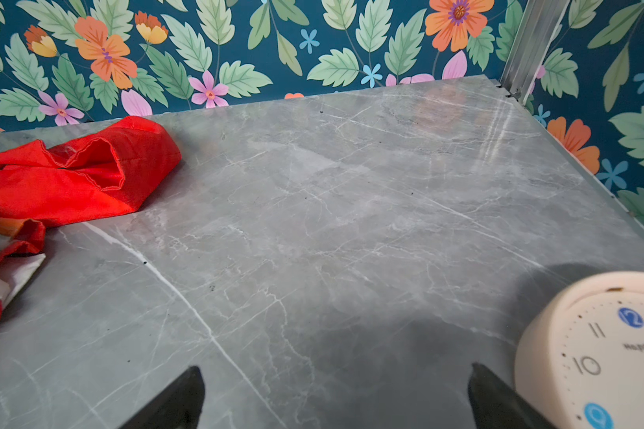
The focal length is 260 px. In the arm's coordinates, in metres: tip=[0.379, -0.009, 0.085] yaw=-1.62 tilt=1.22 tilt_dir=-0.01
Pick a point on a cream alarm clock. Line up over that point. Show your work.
Cream alarm clock: at (613, 359)
Spot straight below the gripper: (337, 424)
Gap right in the image ≈ 0.137 m
Gap up in the image ≈ 0.019 m
Image right, in the arm's axes = (cos(yaw), sin(yaw)) = (cos(-1.62), sin(-1.62)) = (-0.049, -0.999)
Image up, in the arm's axes = (-sin(yaw), cos(yaw)) = (0.999, -0.049)
Move = gap right × image right + gap up × image up = 0.137 × (-0.049, -0.999) + 0.019 × (0.999, -0.049) = (0.012, -0.138) m
Goal = tip + move = (0.379, -0.009) + (0.012, -0.138) = (0.391, -0.147) m
Distance to move = √(0.012² + (-0.138)²) = 0.139 m
Lined up before the move (within 0.02 m)? 0.139 ≥ 0.02, so no
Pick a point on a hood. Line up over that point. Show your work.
Hood: at (61, 176)
Spot straight below the gripper: (337, 424)
Gap right in the image ≈ -0.249 m
Gap up in the image ≈ 0.172 m
Image right, in the arm's axes = (cos(yaw), sin(yaw)) = (cos(-1.62), sin(-1.62)) = (-0.049, -0.999)
Image up, in the arm's axes = (-sin(yaw), cos(yaw)) = (0.999, -0.049)
Move = gap right × image right + gap up × image up = -0.249 × (-0.049, -0.999) + 0.172 × (0.999, -0.049) = (0.184, 0.240) m
Goal = tip + move = (0.379, -0.009) + (0.184, 0.240) = (0.563, 0.231) m
Distance to move = √(0.184² + 0.240²) = 0.302 m
Lined up before the move (within 0.02 m)? 0.302 ≥ 0.02, so no
